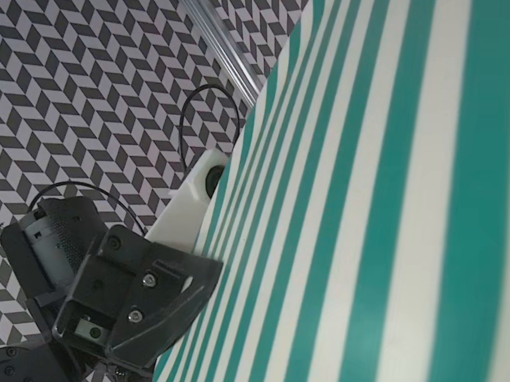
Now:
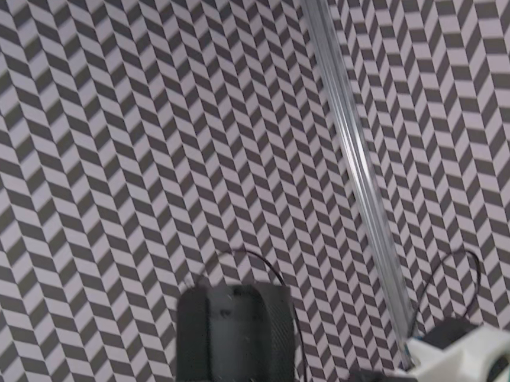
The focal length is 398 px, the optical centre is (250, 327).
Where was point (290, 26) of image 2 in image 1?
out of view
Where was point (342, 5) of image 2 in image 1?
out of view
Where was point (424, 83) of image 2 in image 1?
out of view
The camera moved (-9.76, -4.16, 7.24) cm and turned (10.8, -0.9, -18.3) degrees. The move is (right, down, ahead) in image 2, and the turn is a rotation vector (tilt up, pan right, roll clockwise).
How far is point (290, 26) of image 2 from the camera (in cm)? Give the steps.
Same point in image 1: out of view, so can't triangulate
Depth by eye ≈ 62.9 cm
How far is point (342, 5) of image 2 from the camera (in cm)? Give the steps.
Same point in image 1: out of view, so can't triangulate
Depth by eye ≈ 60.0 cm
